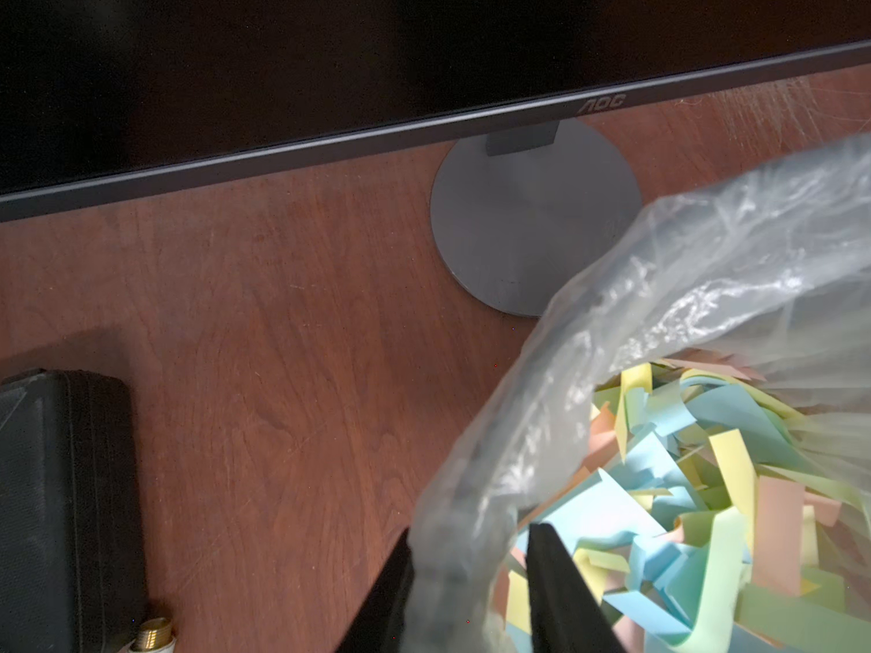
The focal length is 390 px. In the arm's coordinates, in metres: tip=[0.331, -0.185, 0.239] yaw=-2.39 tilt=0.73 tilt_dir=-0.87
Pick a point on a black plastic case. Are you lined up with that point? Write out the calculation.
Black plastic case: pixel (26, 500)
Spot straight below the gripper: (484, 529)
Error right in the picture ≈ -0.282 m
Error up in the picture ≈ -0.019 m (as if seen from straight overhead; perspective puts the point's pixel above the landing spot)
Picture right, in the arm's axes = (cos(yaw), sin(yaw)) = (cos(-2.39), sin(-2.39)) = (-0.731, -0.683)
Picture up, in the arm's axes = (-sin(yaw), cos(yaw)) = (0.683, -0.731)
Move = error right · picture right + error up · picture up = -0.282 · (-0.731, -0.683) + (-0.019) · (0.683, -0.731) = (0.193, 0.206) m
Target = tip + move = (0.331, -0.185) + (0.193, 0.206) = (0.524, 0.021) m
Distance to move = √(0.193² + 0.206²) = 0.282 m
Lined up (within 0.02 m)? 0.282 ≥ 0.02, so no
